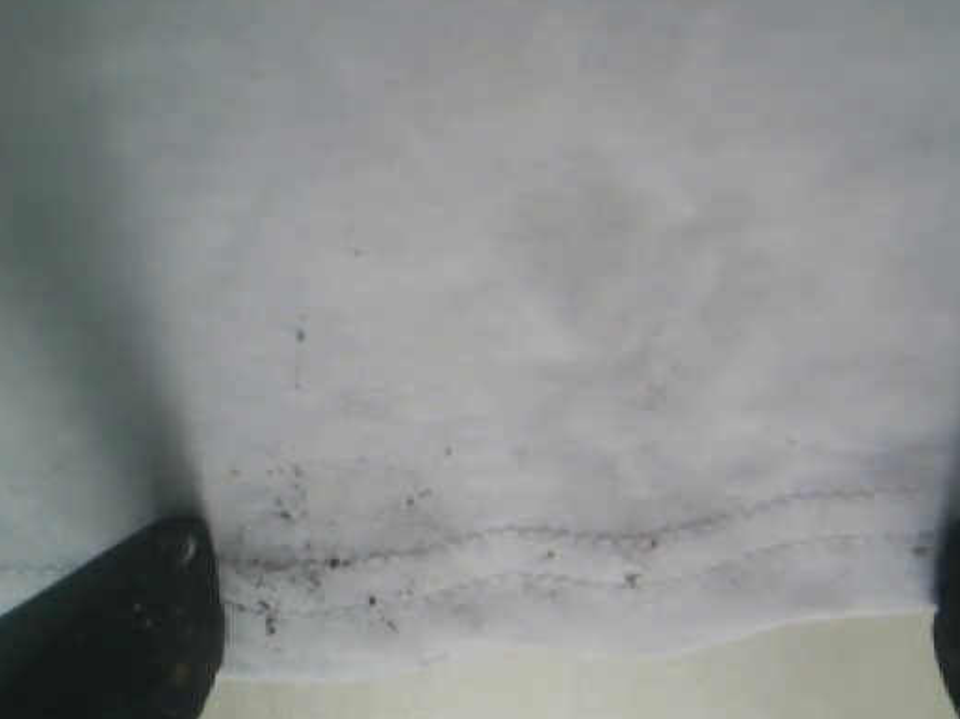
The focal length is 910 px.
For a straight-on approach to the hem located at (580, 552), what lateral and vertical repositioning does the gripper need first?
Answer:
0.1 centimeters to the left, 0.5 centimeters up.
